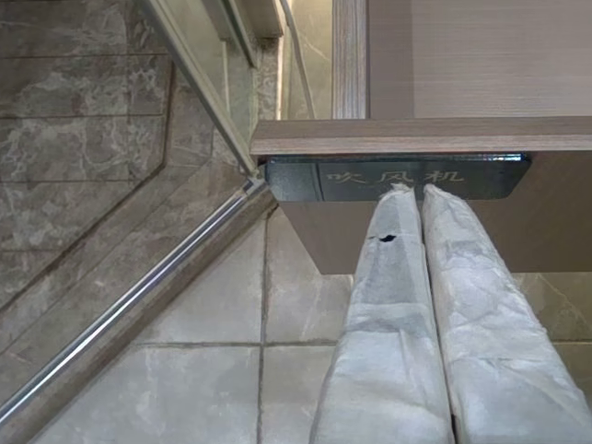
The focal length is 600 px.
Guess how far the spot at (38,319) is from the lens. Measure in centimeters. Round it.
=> It's 64 cm away.
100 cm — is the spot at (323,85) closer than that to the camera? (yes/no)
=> yes
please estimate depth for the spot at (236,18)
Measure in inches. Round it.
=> Its depth is about 24 in.
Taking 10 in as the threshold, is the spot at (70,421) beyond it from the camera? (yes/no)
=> yes
